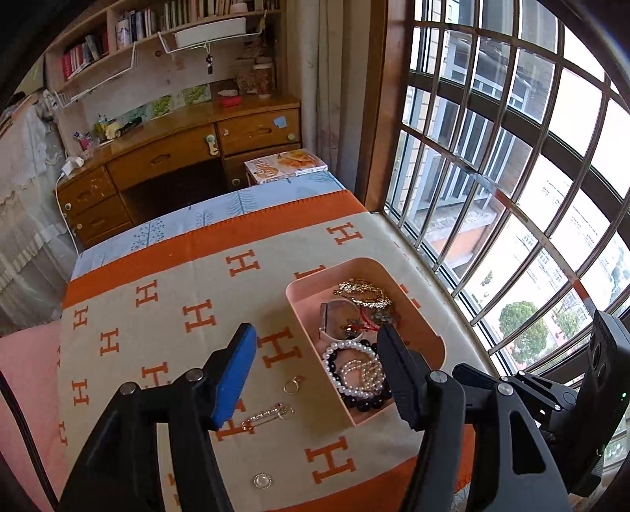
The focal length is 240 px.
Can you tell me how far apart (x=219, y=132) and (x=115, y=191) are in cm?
52.2

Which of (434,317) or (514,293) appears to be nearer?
(434,317)

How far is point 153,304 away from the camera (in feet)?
1.034

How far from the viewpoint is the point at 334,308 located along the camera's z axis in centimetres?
31.2

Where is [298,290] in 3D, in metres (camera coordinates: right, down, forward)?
(-0.018, 0.029, 0.303)

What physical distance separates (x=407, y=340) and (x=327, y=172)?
41.8 centimetres

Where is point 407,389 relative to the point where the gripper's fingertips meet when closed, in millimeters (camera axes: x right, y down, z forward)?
(34, 9, -56)

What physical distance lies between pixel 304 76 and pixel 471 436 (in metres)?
1.074

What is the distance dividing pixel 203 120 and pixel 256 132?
0.219 meters

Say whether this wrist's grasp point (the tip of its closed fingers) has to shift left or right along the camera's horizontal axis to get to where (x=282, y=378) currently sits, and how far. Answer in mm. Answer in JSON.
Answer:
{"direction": "left", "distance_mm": 35}

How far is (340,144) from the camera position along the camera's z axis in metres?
0.948

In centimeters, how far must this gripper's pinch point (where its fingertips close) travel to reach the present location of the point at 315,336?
16.8

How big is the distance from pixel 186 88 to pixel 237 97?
0.468 m

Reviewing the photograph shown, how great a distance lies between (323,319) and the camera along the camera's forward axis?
0.274 metres

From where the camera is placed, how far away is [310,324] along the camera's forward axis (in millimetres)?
301

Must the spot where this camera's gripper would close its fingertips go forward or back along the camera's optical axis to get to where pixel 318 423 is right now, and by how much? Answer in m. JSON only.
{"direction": "forward", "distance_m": 0.095}

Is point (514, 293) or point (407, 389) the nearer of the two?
point (407, 389)

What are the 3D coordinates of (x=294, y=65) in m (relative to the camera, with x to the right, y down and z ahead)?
(-0.074, -0.801, 0.709)

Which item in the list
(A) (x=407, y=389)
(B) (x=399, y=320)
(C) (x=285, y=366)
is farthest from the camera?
(B) (x=399, y=320)

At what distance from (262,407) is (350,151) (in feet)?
3.096

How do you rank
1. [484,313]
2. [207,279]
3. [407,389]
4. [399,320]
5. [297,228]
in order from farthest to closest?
[484,313], [297,228], [207,279], [399,320], [407,389]

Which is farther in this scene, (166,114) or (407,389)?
(166,114)

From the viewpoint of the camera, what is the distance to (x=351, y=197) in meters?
0.473

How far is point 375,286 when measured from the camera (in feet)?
1.067

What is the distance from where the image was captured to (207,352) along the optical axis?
27.5 cm

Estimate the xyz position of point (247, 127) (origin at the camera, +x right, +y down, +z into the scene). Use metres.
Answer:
(-0.256, -0.547, 0.805)

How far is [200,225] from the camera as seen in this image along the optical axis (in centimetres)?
42.8
